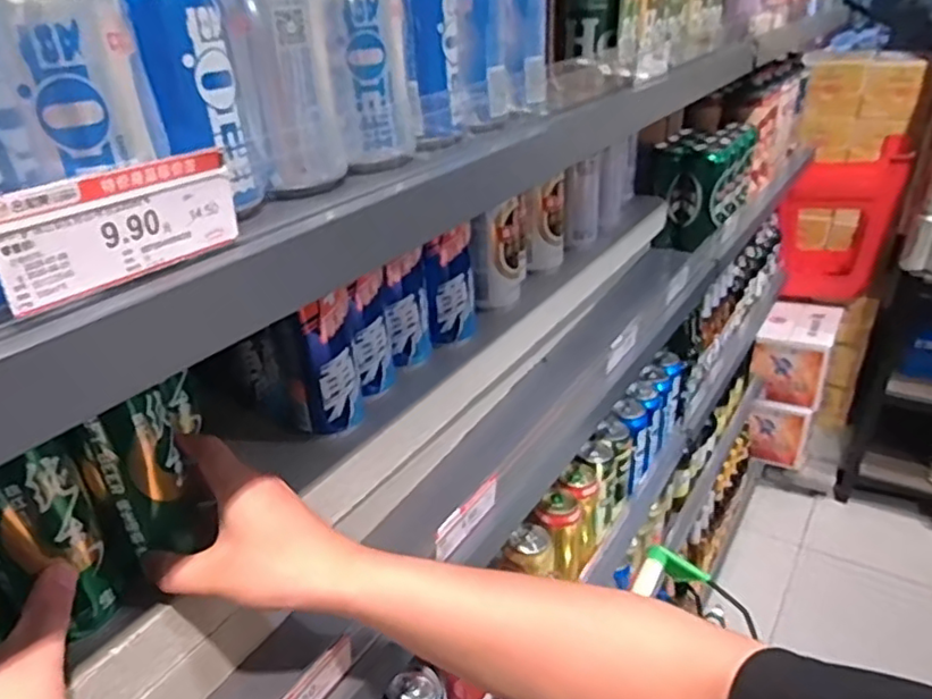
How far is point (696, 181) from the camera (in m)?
1.190
